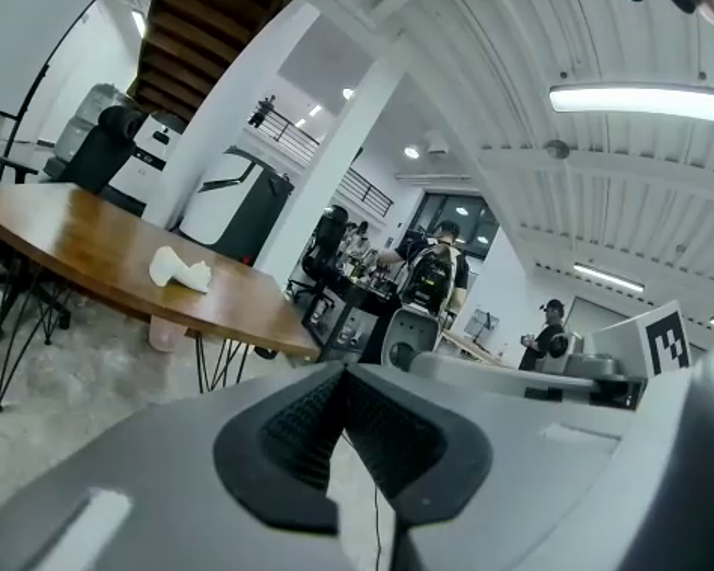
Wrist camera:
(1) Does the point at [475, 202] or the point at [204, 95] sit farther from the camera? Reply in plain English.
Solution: I think the point at [475, 202].
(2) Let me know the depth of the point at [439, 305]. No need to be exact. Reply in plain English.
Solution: Somewhere near 1.4m.
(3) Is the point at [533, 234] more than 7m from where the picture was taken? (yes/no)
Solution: no
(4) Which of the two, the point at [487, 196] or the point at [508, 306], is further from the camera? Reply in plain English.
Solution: The point at [508, 306] lies farther out.
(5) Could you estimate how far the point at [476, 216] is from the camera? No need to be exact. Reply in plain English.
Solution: It's about 6.1m away.
